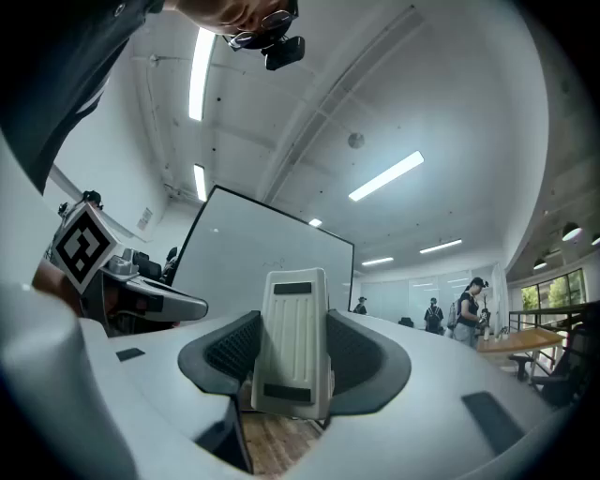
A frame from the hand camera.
### How far into the scene is the spot at pixel (361, 127), counting from the camera?
A: 1.50m B: 2.24m
A

### distance the spot at pixel (310, 125) and the spot at pixel (341, 313)
A: 4.20m B: 2.24m
B

### In this picture, how far from the camera is the spot at pixel (421, 178)?
A: 1.77m B: 1.13m
A

### Hey, which is nearer the camera, the spot at pixel (325, 185) or the spot at pixel (341, 313)?
A: the spot at pixel (341, 313) B: the spot at pixel (325, 185)
A

### From this vantage point, how far off is the spot at pixel (310, 125)?
A: 1.64m B: 0.16m C: 0.75m D: 0.34m
A

